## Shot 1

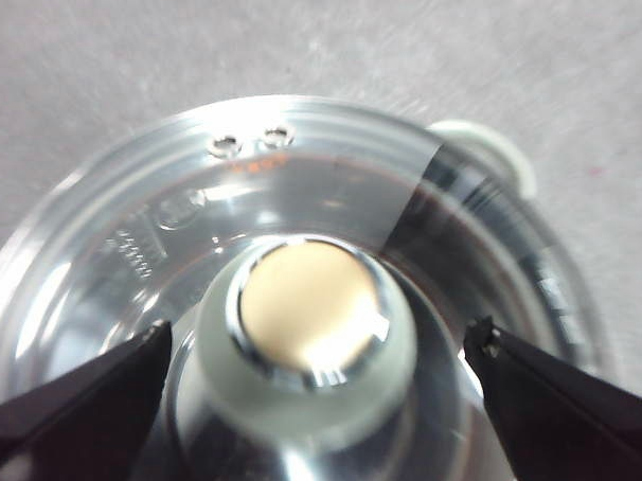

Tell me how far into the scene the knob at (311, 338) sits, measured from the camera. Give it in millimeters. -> It's 135 millimeters away.
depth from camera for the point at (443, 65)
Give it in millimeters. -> 445 millimeters from the camera.
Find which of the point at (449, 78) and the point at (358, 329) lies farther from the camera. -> My answer is the point at (449, 78).
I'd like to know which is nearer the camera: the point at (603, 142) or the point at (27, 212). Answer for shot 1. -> The point at (27, 212) is nearer the lens.
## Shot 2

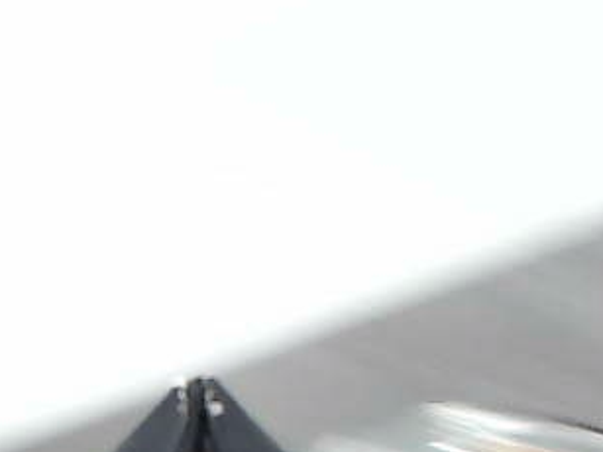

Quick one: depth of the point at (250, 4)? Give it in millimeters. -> It's roughly 820 millimeters from the lens.
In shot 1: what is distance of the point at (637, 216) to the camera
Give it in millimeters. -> Roughly 390 millimeters.
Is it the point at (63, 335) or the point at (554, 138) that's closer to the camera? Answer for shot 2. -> The point at (63, 335) sits closer.
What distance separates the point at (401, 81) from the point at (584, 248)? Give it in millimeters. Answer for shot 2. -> Around 286 millimeters, point to point.
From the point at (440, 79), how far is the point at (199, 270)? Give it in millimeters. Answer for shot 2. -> Just about 321 millimeters.
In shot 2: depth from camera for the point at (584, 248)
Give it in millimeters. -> It's roughly 1027 millimeters from the lens.
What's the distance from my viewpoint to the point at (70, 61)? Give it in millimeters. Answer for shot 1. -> I'd say 418 millimeters.
